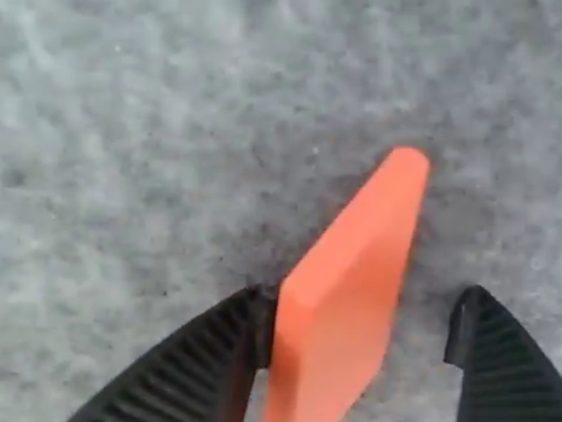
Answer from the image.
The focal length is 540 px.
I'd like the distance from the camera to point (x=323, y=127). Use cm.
About 10.4 centimeters.
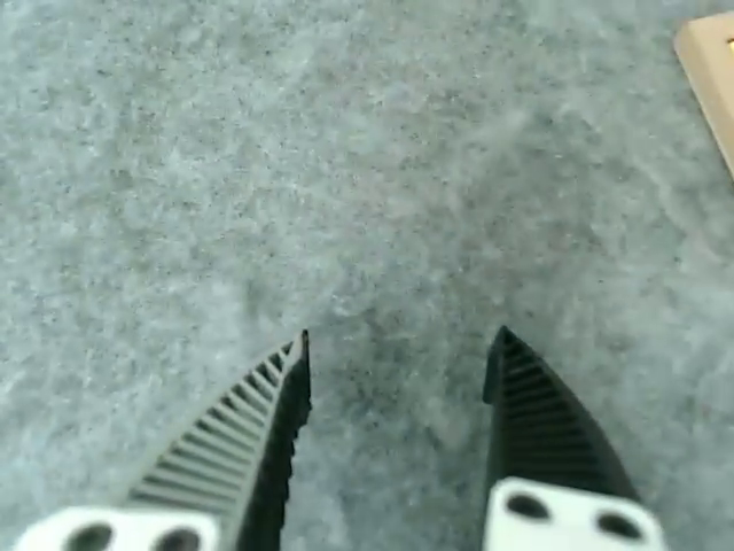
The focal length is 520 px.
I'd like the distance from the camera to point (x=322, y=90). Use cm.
About 17.3 centimeters.
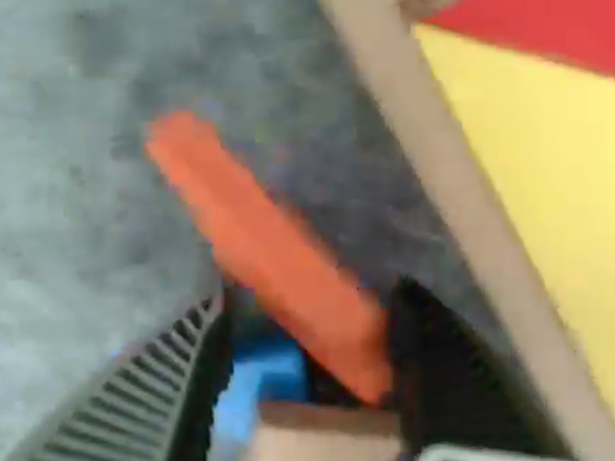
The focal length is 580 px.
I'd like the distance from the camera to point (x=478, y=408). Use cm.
About 8.9 centimeters.
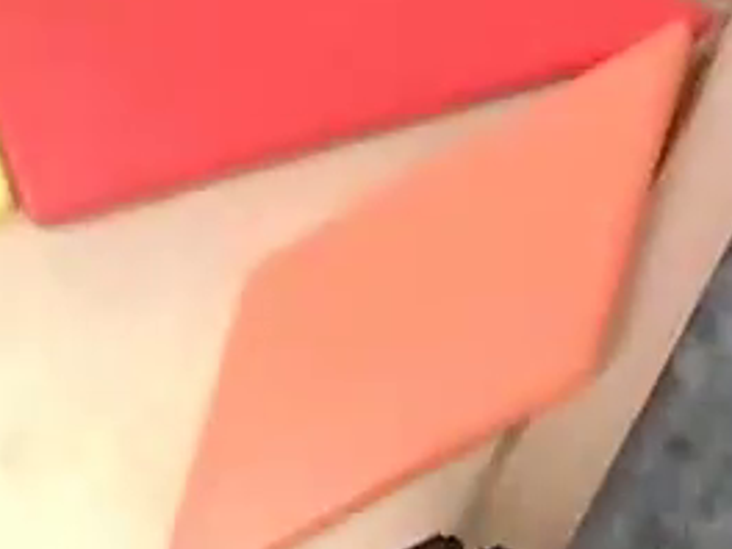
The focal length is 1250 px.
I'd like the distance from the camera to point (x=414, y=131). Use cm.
About 13.3 centimeters.
